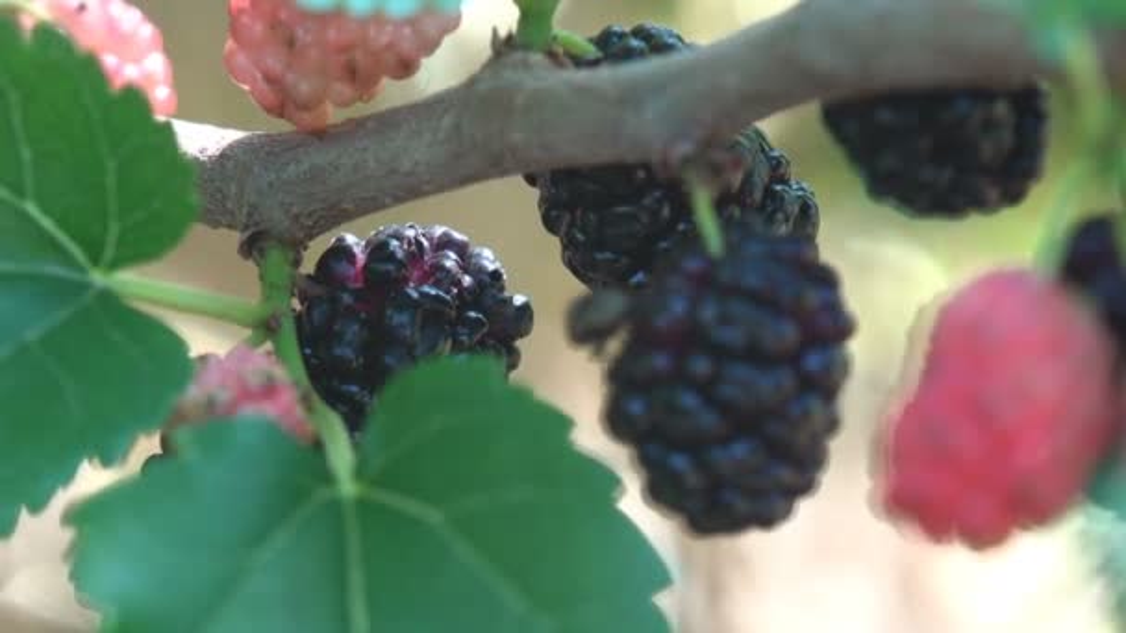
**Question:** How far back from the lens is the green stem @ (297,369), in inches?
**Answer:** It's about 8.1 inches away.

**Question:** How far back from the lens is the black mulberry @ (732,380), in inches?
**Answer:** It's about 6.8 inches away.

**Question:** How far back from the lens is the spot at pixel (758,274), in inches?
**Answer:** It's about 6.8 inches away.

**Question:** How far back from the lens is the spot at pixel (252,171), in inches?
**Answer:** It's about 8.9 inches away.

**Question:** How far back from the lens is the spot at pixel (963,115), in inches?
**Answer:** It's about 6.9 inches away.

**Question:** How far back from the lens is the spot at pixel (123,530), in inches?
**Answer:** It's about 7.2 inches away.

